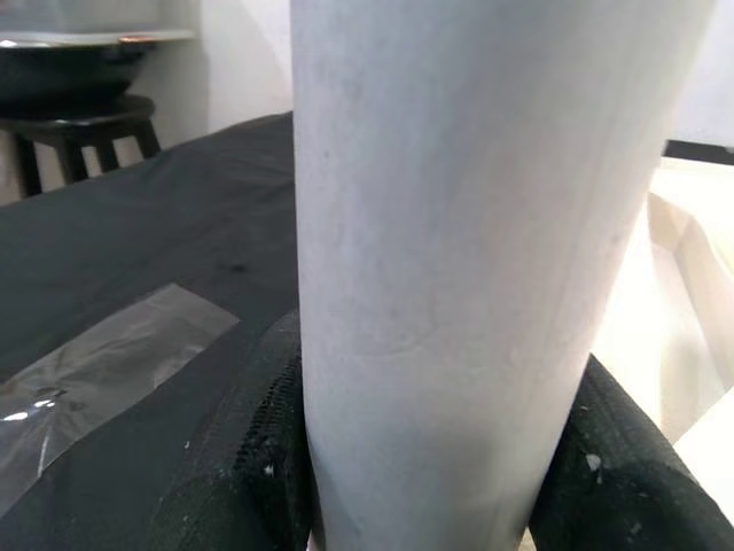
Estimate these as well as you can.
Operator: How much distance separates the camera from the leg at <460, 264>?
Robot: about 5.0 centimetres
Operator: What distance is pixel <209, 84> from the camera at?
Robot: about 89.9 centimetres
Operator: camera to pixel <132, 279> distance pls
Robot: about 30.3 centimetres
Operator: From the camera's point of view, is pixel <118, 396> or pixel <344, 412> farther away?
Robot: pixel <118, 396>
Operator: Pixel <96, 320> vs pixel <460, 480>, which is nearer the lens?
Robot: pixel <460, 480>
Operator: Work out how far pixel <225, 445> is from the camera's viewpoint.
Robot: about 6.1 centimetres
